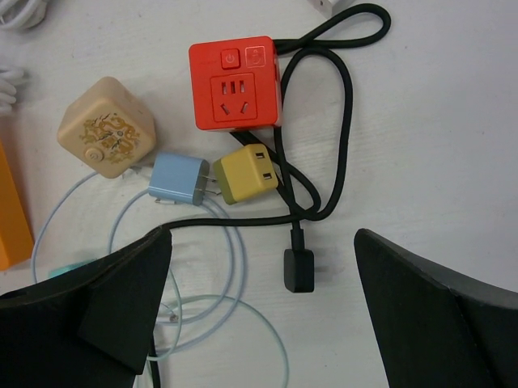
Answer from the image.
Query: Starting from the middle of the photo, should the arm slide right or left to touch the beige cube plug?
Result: left
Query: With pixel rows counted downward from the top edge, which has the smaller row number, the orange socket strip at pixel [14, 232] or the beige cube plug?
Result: the beige cube plug
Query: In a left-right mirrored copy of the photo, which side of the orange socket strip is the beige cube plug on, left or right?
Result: left
